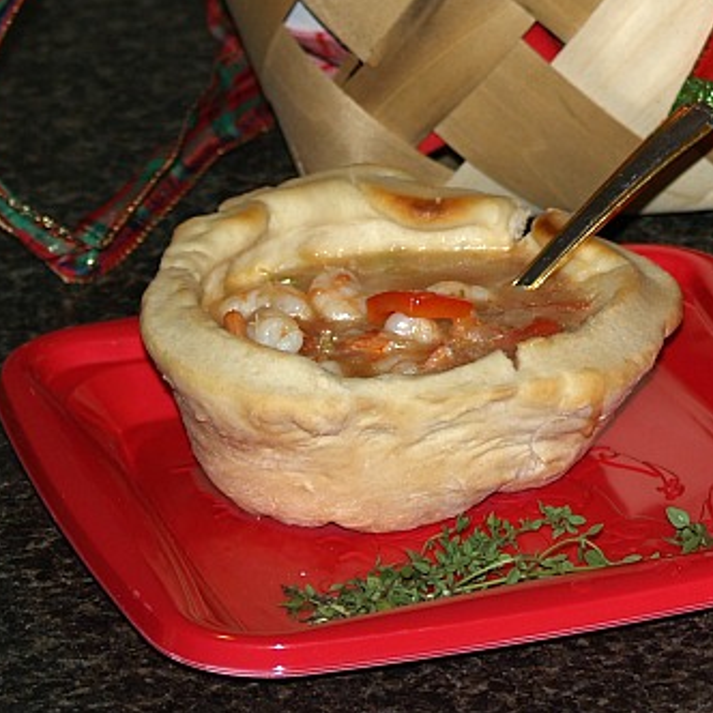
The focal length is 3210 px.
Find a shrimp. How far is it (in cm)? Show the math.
Position in the image: (269, 299)
Edge pixels: (220, 303), (310, 303)
Span in the image = 310 − 220 = 90 px
Real span ≈ 2.4 cm
Distance = focal length × real span / span in the image = 3210 × 2.4 / 90 = 85.6 cm
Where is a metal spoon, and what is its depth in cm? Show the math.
Position in the image: (623, 187)
Edge pixels: (514, 284), (707, 106)
Span in the image = √((707 − 514)² + (284 − 106)²) = 263 px
Real span ≈ 7.3 cm
Distance = focal length × real span / span in the image = 3210 × 7.3 / 263 = 89.1 cm
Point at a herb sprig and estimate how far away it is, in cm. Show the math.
Position in the image: (479, 561)
Edge pixels: (282, 604), (699, 522)
Span in the image = √((699 − 282)² + (604 − 522)²) = 425 px
Real span ≈ 10.6 cm
Distance = focal length × real span / span in the image = 3210 × 10.6 / 425 = 80.1 cm
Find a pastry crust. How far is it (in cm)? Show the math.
Position in the image: (387, 419)
Edge pixels: (147, 346), (649, 364)
Span in the image = √((649 − 147)² + (364 − 346)²) = 502 px
Real span ≈ 12.9 cm
Distance = focal length × real span / span in the image = 3210 × 12.9 / 502 = 82.5 cm
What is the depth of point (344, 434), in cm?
80.7
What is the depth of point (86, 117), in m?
1.12
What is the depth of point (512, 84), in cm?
93.3
